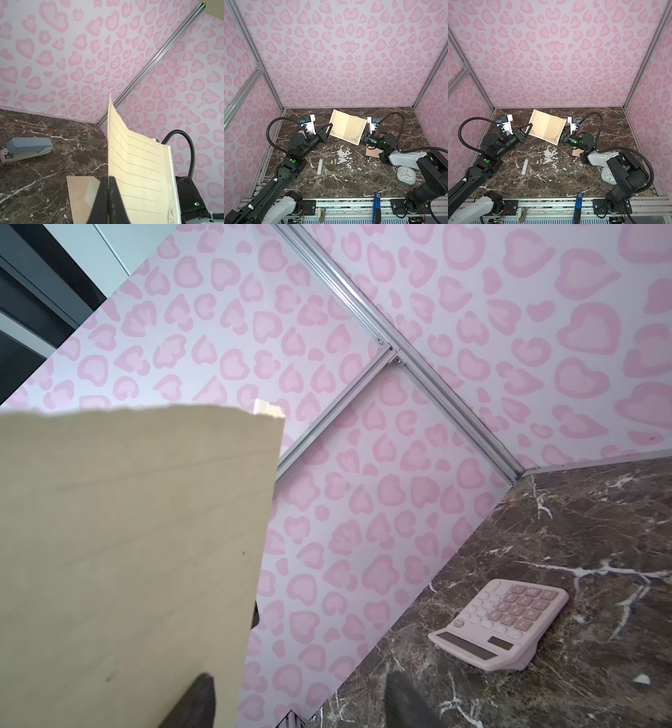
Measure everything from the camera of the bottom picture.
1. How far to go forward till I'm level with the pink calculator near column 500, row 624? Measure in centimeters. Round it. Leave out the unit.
21
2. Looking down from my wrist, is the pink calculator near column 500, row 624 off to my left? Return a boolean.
false
